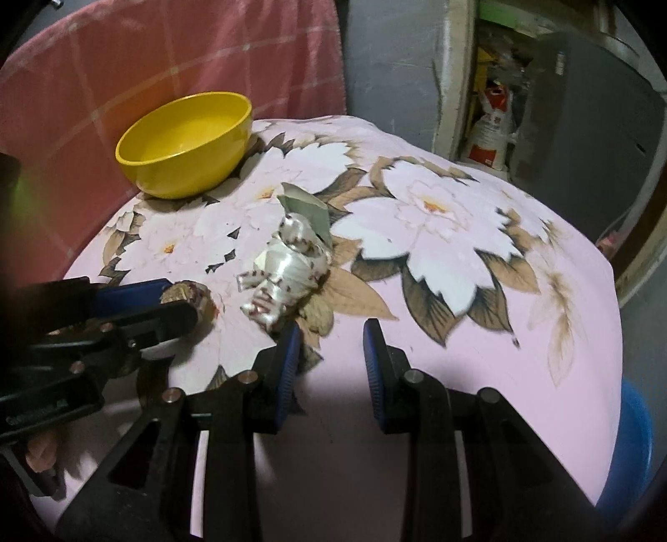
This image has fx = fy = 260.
Question: From where the camera is, is pixel 221,277 the more distant one compared to the crumpled foil wrapper near 287,272? Return a boolean.
Answer: True

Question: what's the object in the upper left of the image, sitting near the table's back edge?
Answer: It's a yellow bowl.

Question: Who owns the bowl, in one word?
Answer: Unknown

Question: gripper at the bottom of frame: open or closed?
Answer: Open, fingers apart

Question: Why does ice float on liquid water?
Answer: Ice is less dense than liquid water because its molecules spread out as they freeze.

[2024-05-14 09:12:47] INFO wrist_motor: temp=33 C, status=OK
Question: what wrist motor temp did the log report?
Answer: The log reported a wrist motor temperature of 33 C.

